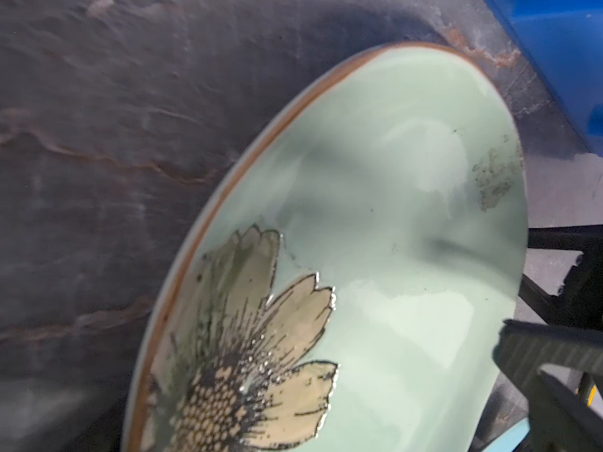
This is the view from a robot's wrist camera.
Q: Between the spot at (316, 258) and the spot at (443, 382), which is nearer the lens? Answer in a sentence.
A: The spot at (316, 258) sits closer.
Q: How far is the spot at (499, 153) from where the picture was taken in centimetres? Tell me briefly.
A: Roughly 15.5 cm from the viewpoint.
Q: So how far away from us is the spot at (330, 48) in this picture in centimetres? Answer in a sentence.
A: The spot at (330, 48) sits about 11.2 cm away.
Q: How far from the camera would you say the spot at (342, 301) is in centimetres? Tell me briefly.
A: Close to 13.5 cm.
